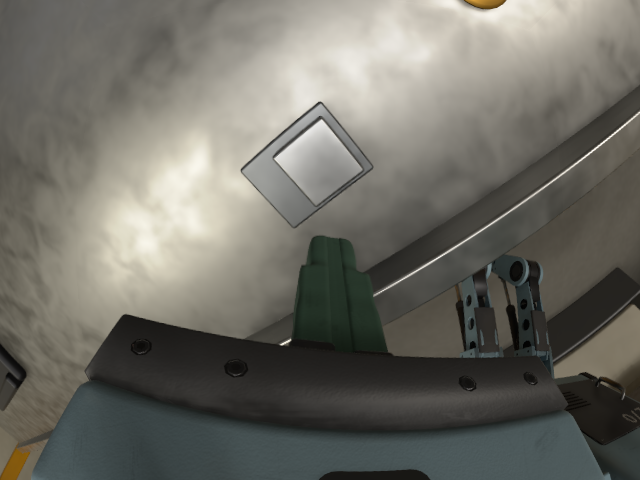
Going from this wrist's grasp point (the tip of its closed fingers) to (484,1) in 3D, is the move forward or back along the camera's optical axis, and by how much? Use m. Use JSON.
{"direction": "forward", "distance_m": 0.061}

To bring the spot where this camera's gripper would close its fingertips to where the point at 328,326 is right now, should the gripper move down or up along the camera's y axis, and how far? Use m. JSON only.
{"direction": "down", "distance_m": 0.018}

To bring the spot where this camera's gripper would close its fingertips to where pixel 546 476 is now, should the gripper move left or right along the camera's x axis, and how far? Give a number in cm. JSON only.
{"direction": "right", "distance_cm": 3.9}

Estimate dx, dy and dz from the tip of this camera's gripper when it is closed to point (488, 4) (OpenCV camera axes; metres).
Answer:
(0.164, -0.242, 0.062)

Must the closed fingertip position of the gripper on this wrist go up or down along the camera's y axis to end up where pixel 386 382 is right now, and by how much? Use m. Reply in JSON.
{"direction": "down", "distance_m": 0.022}

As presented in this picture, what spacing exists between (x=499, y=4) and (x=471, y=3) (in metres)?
0.034

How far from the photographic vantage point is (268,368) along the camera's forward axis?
57 millimetres

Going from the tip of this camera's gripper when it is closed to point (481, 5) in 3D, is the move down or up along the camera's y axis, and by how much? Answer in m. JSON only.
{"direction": "up", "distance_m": 0.240}

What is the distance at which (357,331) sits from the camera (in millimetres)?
89

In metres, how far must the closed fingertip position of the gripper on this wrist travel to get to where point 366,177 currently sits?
0.177

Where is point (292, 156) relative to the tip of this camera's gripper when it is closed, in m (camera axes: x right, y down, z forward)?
(-0.027, -0.077, 0.098)

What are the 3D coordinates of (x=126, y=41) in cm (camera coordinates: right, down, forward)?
(-20.5, -21.0, 23.7)

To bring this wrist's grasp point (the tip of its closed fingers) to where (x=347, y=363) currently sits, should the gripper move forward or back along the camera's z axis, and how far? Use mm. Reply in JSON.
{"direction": "back", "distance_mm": 90}

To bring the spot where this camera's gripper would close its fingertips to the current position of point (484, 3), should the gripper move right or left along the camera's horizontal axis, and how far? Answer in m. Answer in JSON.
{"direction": "right", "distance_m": 0.159}

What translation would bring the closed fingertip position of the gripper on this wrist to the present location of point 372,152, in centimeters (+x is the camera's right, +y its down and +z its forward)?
(4.8, -9.4, 14.5)

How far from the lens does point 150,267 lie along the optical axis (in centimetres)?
35.8

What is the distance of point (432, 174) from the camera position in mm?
306

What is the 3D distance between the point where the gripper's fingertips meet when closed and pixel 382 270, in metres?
0.193
